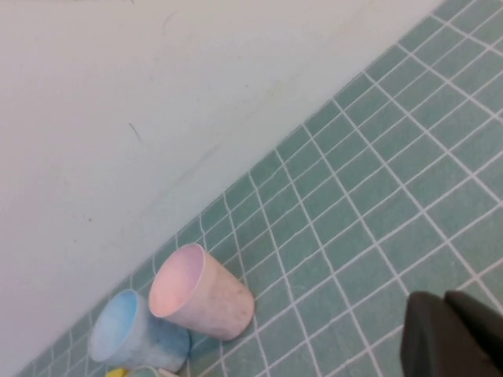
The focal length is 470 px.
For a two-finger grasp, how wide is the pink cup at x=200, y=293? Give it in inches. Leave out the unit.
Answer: 2.6
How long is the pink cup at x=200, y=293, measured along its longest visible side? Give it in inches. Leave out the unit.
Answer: 4.1
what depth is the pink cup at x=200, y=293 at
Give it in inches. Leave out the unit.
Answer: 16.3
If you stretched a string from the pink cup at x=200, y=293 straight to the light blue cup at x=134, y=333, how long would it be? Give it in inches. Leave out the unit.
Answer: 3.4
